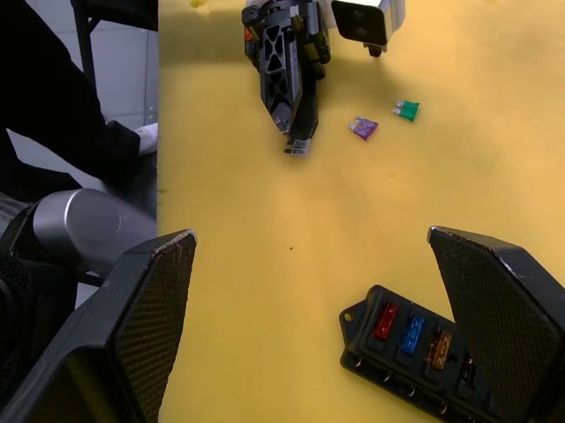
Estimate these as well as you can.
pixel [384, 339] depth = 18 cm
the fuse box at [414, 348] observed depth = 18 cm
pixel [266, 31] observed depth = 24 cm
